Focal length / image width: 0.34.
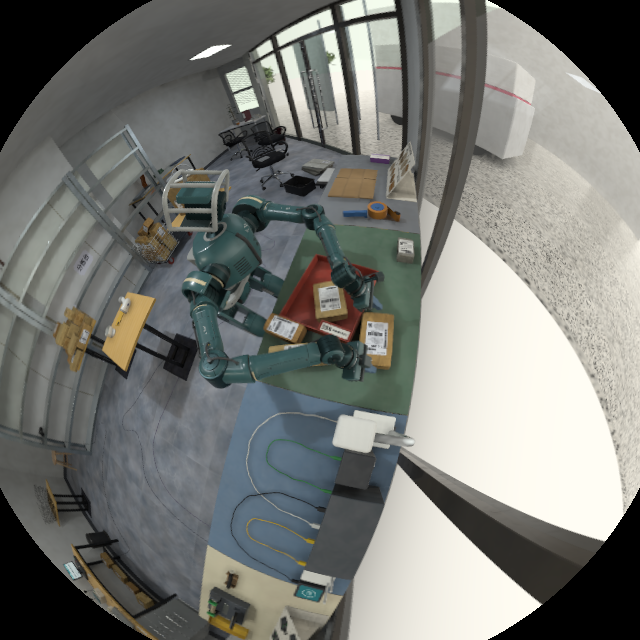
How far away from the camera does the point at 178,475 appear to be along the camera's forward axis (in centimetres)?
130.2

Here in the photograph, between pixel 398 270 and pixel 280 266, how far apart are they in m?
1.399

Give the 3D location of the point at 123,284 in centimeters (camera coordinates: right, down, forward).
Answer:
(-285.0, -51.5, 222.1)

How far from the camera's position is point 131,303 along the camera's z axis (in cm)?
126.0

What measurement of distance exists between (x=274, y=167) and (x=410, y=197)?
10.472 feet

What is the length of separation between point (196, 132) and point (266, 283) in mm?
5584

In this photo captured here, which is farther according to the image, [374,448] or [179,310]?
[179,310]

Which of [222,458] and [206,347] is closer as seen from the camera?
[206,347]

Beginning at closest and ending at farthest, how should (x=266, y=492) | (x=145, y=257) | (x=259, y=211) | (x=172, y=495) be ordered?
(x=266, y=492)
(x=259, y=211)
(x=172, y=495)
(x=145, y=257)

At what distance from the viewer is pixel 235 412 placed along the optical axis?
151.2cm

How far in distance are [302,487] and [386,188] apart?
5.336 ft

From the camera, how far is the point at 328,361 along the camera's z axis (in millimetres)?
521

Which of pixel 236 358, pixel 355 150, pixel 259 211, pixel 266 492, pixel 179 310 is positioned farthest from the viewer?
pixel 355 150

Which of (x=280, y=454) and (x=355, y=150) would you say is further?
(x=355, y=150)

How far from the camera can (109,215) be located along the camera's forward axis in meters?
1.697

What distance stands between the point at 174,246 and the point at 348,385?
290.5 centimetres

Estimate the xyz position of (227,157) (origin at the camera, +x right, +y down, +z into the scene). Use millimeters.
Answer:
(-2397, -4210, 4185)

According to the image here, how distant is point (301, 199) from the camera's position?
2.530 metres

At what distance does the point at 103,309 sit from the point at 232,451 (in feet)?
9.187

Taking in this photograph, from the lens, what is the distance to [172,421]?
1.537 meters

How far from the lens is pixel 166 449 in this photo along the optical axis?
142.0 centimetres

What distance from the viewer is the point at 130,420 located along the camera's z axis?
158.6cm

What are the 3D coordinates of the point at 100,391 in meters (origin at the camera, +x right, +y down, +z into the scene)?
(-3.011, 0.981, 1.776)
